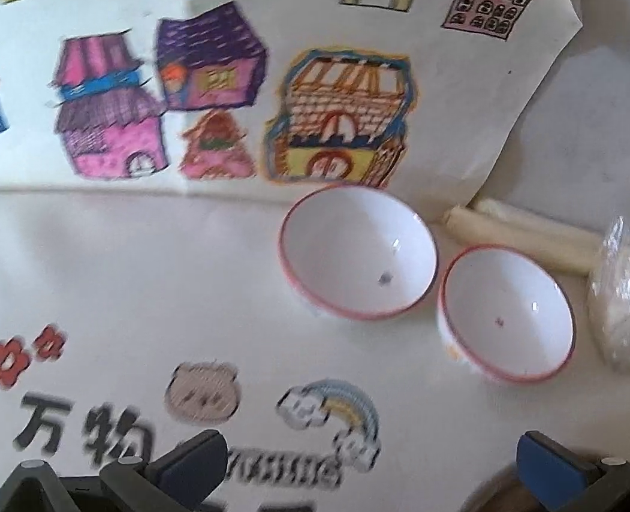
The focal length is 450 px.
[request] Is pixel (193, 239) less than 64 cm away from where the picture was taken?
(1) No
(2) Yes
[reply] 2
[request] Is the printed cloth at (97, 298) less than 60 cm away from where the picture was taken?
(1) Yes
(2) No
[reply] 1
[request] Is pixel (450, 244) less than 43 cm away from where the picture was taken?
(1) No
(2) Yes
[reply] 2
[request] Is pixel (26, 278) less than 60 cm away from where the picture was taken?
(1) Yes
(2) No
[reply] 1
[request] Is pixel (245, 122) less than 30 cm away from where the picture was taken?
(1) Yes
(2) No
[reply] 1
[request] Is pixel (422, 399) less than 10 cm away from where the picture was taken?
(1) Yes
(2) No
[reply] 2
